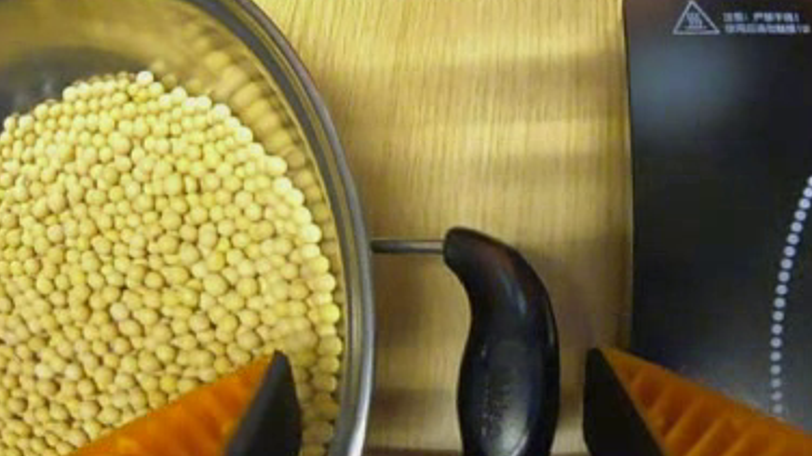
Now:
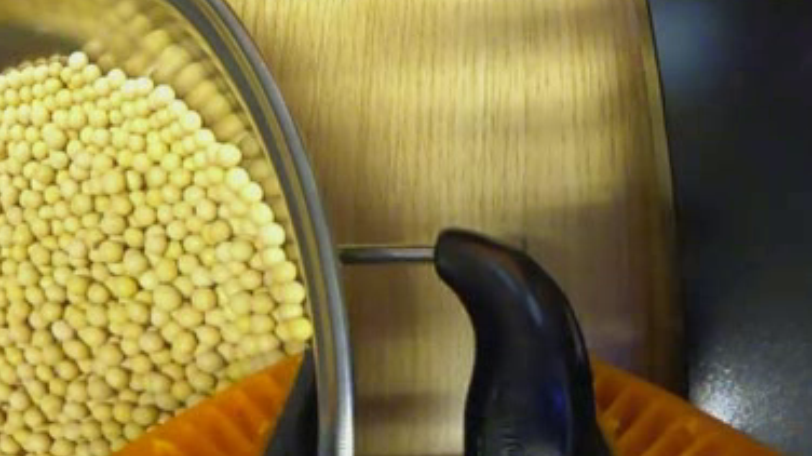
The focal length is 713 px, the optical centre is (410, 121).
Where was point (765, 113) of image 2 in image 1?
[717, 152]
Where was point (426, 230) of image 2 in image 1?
[436, 230]
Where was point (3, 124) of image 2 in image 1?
[71, 130]
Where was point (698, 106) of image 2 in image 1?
[659, 149]
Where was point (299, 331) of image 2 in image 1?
[328, 315]
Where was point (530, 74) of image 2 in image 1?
[532, 113]
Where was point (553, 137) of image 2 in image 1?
[547, 175]
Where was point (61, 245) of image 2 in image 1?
[122, 237]
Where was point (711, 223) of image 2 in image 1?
[663, 240]
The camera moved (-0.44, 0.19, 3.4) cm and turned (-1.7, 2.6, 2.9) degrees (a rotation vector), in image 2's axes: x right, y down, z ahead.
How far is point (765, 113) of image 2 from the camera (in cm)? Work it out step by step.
Same point in image 1: (717, 152)
Lens distortion: too large to triangulate
Estimated depth ≈ 13.4 cm
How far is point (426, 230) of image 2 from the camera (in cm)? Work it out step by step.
Same point in image 1: (436, 230)
Lens distortion: too large to triangulate
Estimated depth ≈ 18.1 cm
